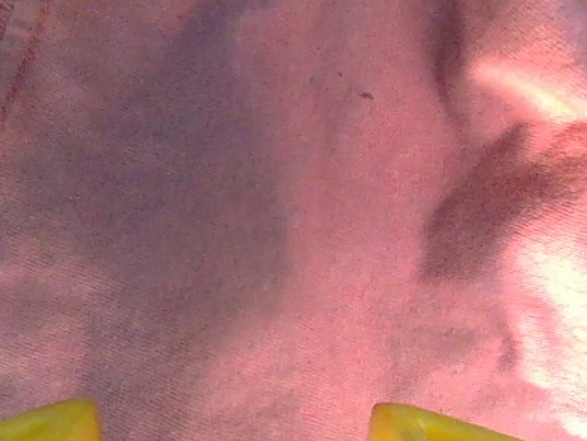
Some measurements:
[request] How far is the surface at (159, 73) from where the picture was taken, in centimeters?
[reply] 12 cm
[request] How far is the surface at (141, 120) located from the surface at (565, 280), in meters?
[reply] 0.10 m
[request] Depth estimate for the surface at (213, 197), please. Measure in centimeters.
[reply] 13 cm
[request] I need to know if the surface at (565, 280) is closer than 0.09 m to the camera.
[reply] no
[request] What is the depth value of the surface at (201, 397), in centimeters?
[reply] 14 cm
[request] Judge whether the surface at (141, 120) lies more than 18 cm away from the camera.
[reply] no
